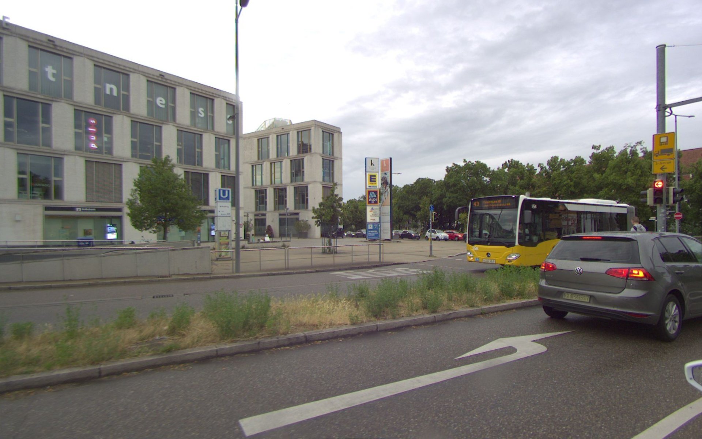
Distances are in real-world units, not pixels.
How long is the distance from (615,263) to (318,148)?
49.9 meters

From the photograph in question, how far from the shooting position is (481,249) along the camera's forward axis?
592 inches

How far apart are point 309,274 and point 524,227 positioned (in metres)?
8.43

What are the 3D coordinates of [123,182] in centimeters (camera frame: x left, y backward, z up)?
(2065, -3233, 346)

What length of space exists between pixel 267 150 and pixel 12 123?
32520 millimetres

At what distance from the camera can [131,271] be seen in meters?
12.4

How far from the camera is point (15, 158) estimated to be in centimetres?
2681

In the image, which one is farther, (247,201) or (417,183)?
(417,183)

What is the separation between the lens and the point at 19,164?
30.2m

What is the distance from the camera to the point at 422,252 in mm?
23225

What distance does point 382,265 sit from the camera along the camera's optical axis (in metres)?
16.2

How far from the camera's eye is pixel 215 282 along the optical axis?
36.7 feet

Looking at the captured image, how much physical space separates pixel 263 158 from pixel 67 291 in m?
49.4

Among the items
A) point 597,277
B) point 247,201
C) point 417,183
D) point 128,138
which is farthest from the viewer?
point 417,183

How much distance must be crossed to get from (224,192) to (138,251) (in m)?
7.57

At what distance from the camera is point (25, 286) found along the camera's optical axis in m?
10.8

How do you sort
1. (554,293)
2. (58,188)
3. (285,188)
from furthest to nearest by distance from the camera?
1. (285,188)
2. (58,188)
3. (554,293)

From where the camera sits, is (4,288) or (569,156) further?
(569,156)

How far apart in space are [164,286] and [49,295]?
2.55 meters

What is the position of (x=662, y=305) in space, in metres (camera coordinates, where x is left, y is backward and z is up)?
(-4.16, -4.85, -1.08)

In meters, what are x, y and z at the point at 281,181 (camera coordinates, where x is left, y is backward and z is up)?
(11.10, -55.13, 6.02)

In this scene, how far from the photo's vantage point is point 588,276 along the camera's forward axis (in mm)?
5053
